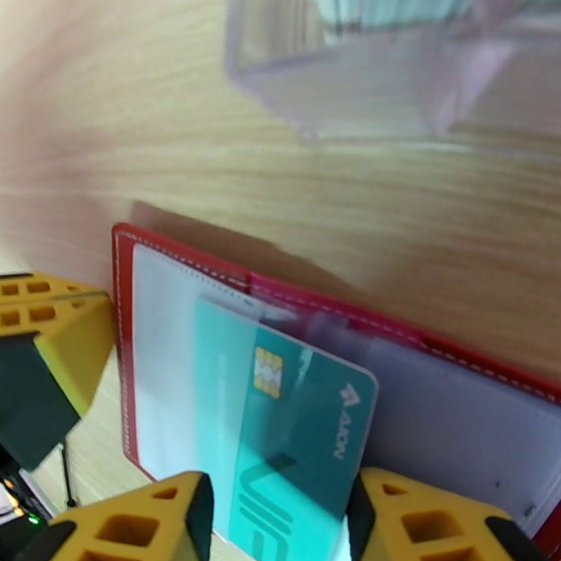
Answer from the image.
Query: To aim at the teal card located at <291, 447>, where should the TCP go, across and up or down? (Unit: cm)
Result: right by 0.2 centimetres / up by 0.8 centimetres
Query: Can you tell how far the teal card located at <291, 447> is from the camera? (Unit: cm)
Result: 9.2 centimetres
